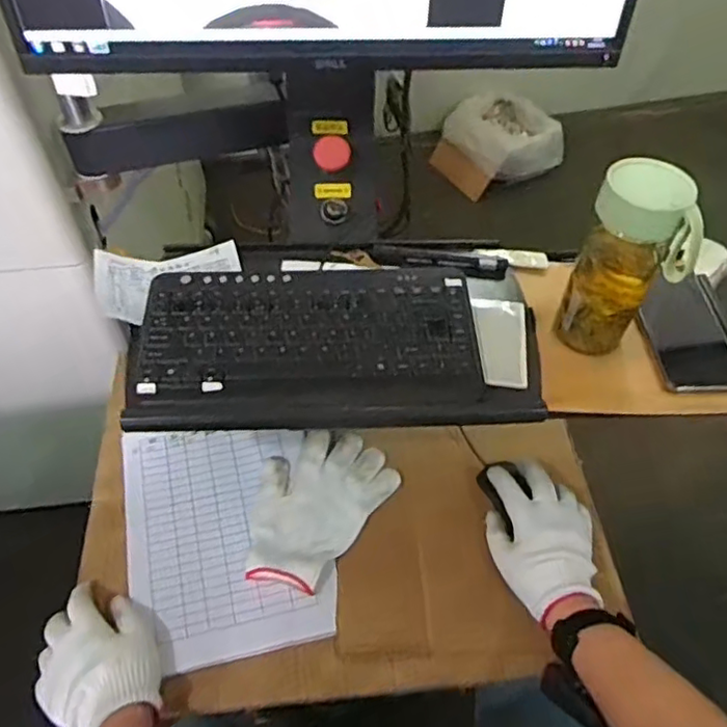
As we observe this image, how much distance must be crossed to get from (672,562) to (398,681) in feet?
4.071

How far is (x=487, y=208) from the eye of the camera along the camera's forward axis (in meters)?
2.079

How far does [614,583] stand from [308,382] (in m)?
0.389

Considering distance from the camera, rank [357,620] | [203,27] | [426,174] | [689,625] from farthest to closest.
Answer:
[426,174]
[689,625]
[357,620]
[203,27]

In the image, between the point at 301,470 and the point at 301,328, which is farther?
the point at 301,470

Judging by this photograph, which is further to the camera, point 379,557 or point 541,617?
point 379,557

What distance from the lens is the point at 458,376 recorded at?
59.5 centimetres

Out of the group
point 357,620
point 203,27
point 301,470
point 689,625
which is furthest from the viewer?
point 689,625

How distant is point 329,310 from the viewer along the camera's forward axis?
0.635m

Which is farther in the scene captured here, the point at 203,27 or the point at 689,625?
the point at 689,625

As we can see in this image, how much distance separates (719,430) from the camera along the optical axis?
1.554m

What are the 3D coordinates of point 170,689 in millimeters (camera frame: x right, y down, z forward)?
(-178, 301, 603)

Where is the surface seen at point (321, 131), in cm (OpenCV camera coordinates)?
(-4.9, -26.8, 75.2)

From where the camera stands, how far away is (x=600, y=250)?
0.594 metres

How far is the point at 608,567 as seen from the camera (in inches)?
27.13

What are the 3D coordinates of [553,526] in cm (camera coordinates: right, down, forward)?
(18.8, 16.1, 64.7)

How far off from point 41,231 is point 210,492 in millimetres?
394

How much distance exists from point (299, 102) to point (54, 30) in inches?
10.60

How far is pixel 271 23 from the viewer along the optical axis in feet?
1.887

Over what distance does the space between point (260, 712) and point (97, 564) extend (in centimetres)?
22.9

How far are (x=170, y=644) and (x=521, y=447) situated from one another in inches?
16.97

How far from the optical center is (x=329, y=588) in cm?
66.7

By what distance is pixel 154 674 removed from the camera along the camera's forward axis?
1.959 feet
